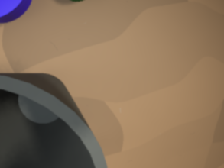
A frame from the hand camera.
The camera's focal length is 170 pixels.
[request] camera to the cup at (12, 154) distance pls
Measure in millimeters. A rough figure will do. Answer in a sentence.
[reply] The z-distance from the camera to the cup at (12, 154) is 79 millimetres.
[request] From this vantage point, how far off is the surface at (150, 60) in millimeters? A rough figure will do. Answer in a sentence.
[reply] Relative to the camera, the surface at (150, 60) sits at a depth of 149 millimetres.
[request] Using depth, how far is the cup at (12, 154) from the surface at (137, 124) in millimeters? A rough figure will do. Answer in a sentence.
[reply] The 3D distance between the cup at (12, 154) and the surface at (137, 124) comes to 113 millimetres.
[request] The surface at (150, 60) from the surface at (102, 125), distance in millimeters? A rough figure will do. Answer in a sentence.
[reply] The 3D distance between the surface at (150, 60) and the surface at (102, 125) comes to 73 millimetres.
